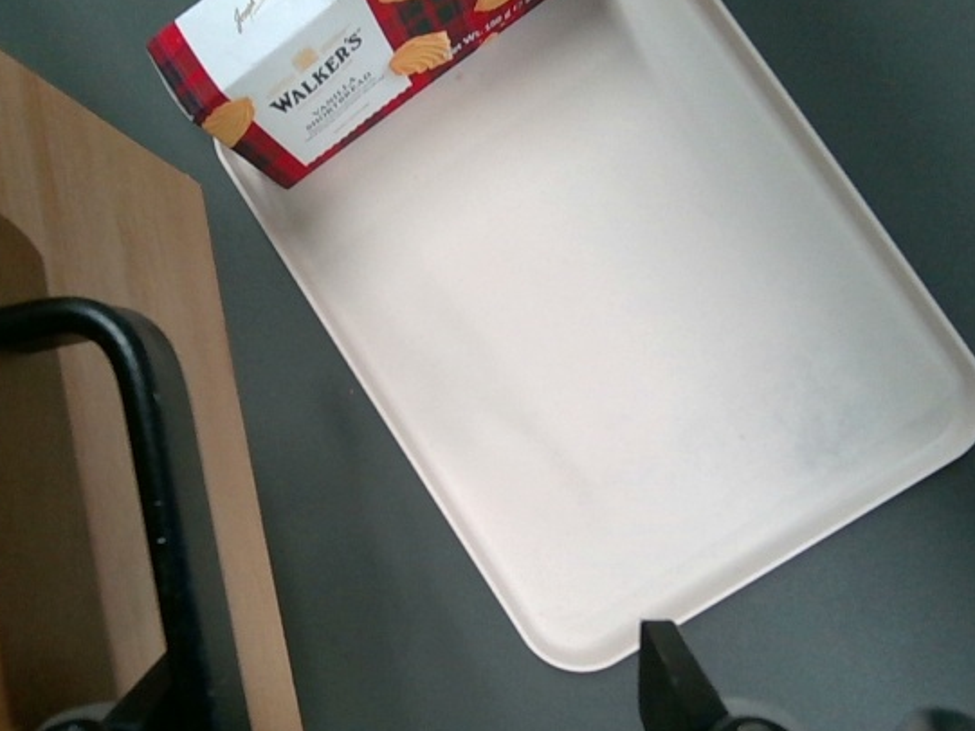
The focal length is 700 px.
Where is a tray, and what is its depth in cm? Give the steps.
Pixel: (649, 350)
Edges: (469, 58), (786, 559)
Apparent size = sqrt((786 - 469)**2 + (559 - 58)**2) = 593 px
Physical size ~ 31.9 cm
Depth = focal length * physical size / apparent size = 700 * 31.9 / 593 = 37.7 cm
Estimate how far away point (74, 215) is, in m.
0.175
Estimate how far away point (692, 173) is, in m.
0.367
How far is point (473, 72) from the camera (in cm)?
38.1
